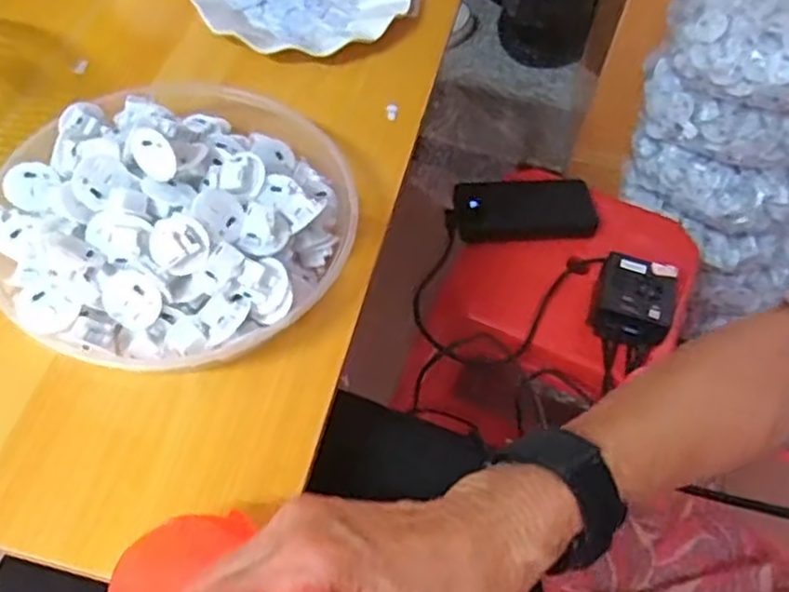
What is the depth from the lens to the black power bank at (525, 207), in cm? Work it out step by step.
Edges: (452, 214), (596, 208)
True size across the line of sight ~ 16.4 cm
Size in the image = sqrt((596 - 452)**2 + (214 - 208)**2) = 144 px
Focal length ~ 730 px
Distance = focal length * true size / size in the image = 730 * 16.4 / 144 = 83.1 cm
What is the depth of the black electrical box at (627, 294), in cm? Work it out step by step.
Edges: (645, 260), (624, 344)
True size across the line of sight ~ 8.9 cm
Size in the image = sqrt((645 - 624)**2 + (344 - 260)**2) = 87 px
Distance = focal length * true size / size in the image = 730 * 8.9 / 87 = 74.7 cm
